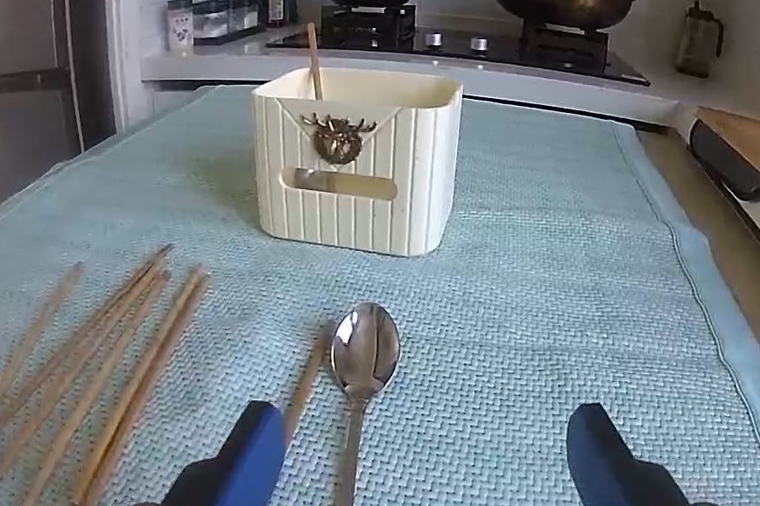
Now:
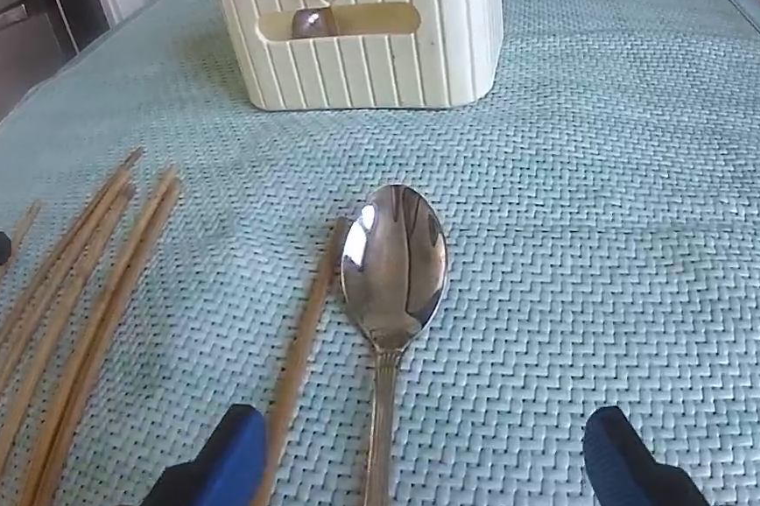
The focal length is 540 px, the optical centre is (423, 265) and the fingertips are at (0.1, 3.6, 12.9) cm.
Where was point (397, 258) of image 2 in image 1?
[369, 346]
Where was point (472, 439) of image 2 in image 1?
[408, 453]
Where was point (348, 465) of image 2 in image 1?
[331, 460]
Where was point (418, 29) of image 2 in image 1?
[394, 199]
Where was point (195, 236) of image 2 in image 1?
[223, 316]
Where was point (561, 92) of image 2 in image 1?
[487, 254]
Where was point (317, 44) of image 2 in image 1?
[321, 196]
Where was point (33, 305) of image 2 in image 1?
[88, 340]
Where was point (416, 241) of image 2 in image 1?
[382, 336]
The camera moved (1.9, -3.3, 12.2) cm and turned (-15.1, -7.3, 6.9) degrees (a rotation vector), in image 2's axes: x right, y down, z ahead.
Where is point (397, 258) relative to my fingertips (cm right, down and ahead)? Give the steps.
In image 1: (369, 346)
Lens distortion: small
With the camera's turn undone = (369, 346) rotated by (15.1, 7.3, -6.9) degrees = (440, 205)
Parallax in y = 205 - 258 = -53 px
Pixels from centre = 205 - 265 = -60 px
Depth = (focal length × move down - pixels from centre × move ahead) / parallax = (540 × (-3.3) - (-60) × 12.2) / (-53) = (-1782 - (-732)) / (-53) = -1050 / (-53) = 19.8 cm
Right of the camera = (x - centre x) × depth / focal length = (397 - 423) × 19.8 / 540 = -1.0 cm
Down from the camera = (y - centre y) × depth / focal length = (258 - 265) × 19.8 / 540 = -0.3 cm
Offset = (right, down, depth) - fingertips = (-1.0, -0.3, 19.8) - (0.1, 3.6, 12.9) = (-1.1, -3.9, 6.9) cm
Between the fingers? no
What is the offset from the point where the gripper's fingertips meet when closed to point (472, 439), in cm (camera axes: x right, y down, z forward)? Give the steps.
In image 1: (408, 453)
Lens distortion: small
With the camera's turn undone = (408, 453) rotated by (15.1, 7.3, -6.9) degrees = (490, 301)
Parallax in y = 301 - 439 = -138 px
Pixels from centre = 301 - 265 = 36 px
Depth = (focal length × move down - pixels from centre × move ahead) / parallax = (540 × (-3.3) - 36 × 12.2) / (-138) = (-1782 - 439.2) / (-138) = -2221.2 / (-138) = 16.1 cm
Right of the camera ≈ 1.5 cm
Down from the camera ≈ 5.4 cm
Offset = (right, down, depth) - fingertips = (1.5, 5.4, 16.1) - (0.1, 3.6, 12.9) = (1.4, 1.8, 3.2) cm
Between the fingers? no
